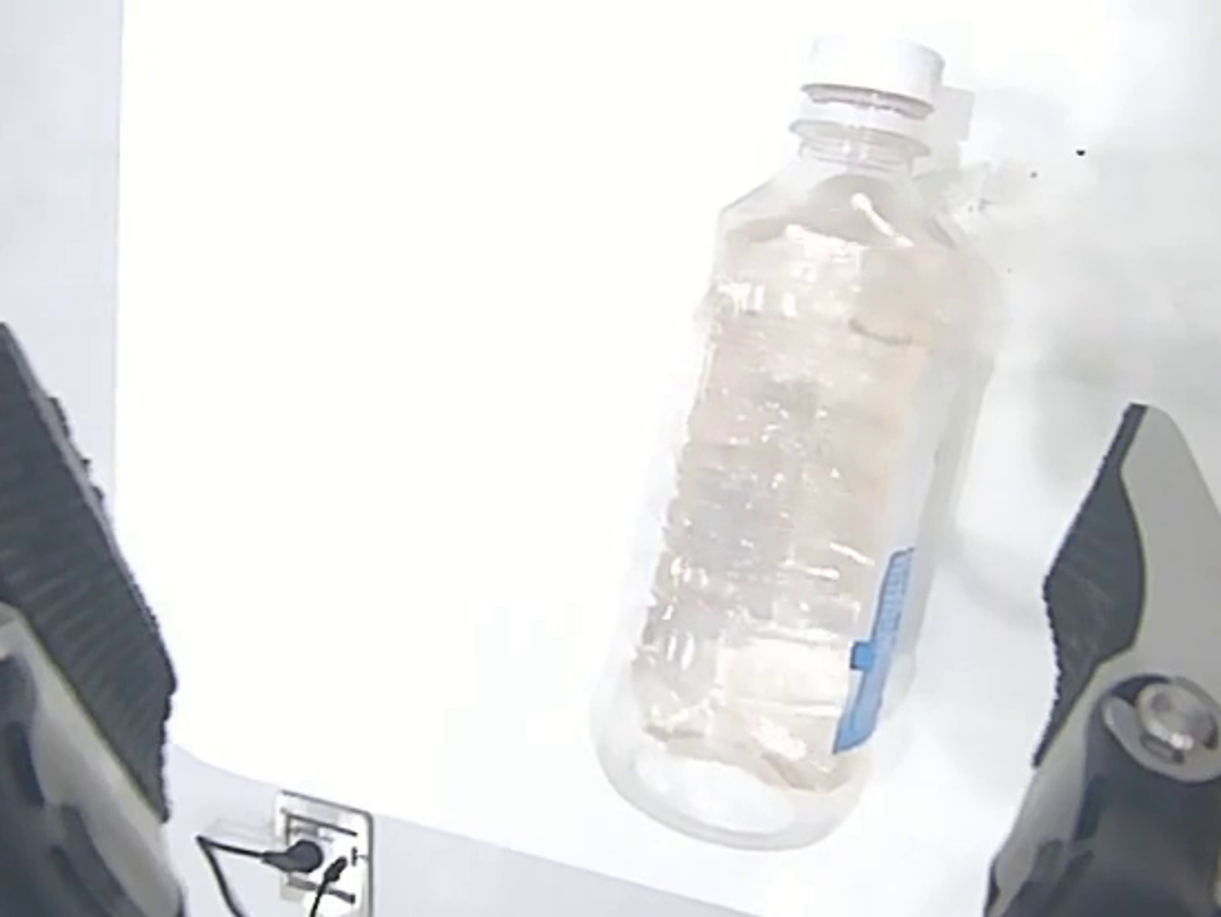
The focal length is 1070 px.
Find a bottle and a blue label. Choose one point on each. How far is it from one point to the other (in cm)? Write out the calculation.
Bottle: at (740, 716), depth ≈ 29.0 cm
Blue label: at (897, 569), depth ≈ 24.6 cm
Offset in the image plane ≈ 5.7 cm
Depth offset = 29.0 − 24.6 = 4.4 cm
Total distance = √(offset in the image plane² + depth offset²) = √(5.7² + 4.4²) = 7.2 cm
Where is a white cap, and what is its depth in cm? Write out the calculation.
Location: (897, 72)
Edges: (808, 56), (939, 83)
Apparent size = √((939 − 808)² + (83 − 56)²) = 134 px
True size ≈ 3.3 cm
Distance from the camera = focal length × true size ÷ apparent size = 1070 × 3.3 ÷ 134 = 26.4 cm
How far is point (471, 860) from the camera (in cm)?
101.5
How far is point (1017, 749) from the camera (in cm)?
26.5
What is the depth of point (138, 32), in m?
0.35
